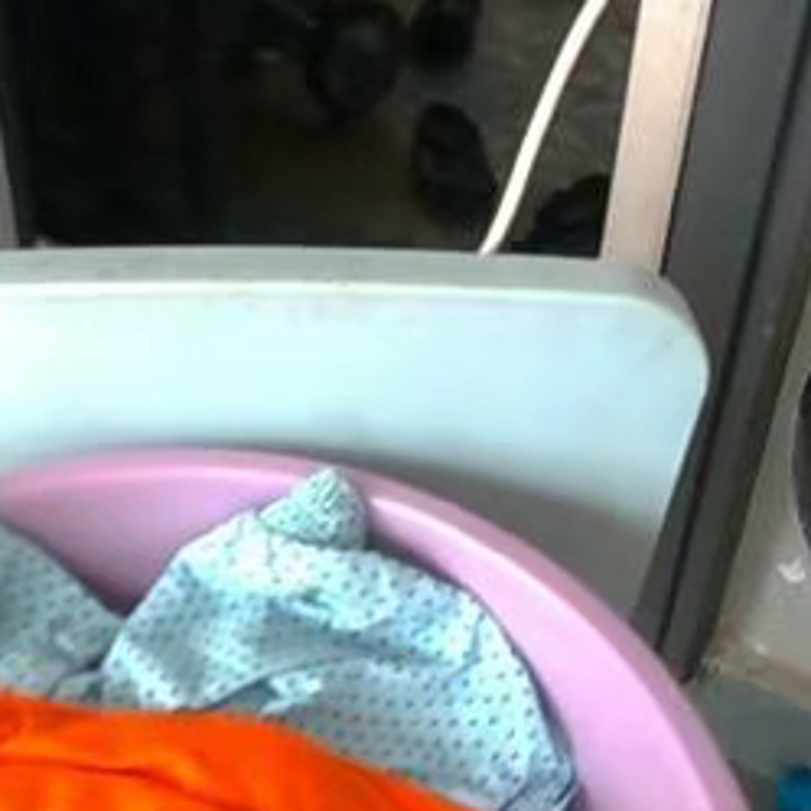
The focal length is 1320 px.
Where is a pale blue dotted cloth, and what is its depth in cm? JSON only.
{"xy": [288, 620], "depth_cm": 45.0}
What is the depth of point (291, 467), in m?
0.466
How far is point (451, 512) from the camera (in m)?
0.447
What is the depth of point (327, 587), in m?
0.437
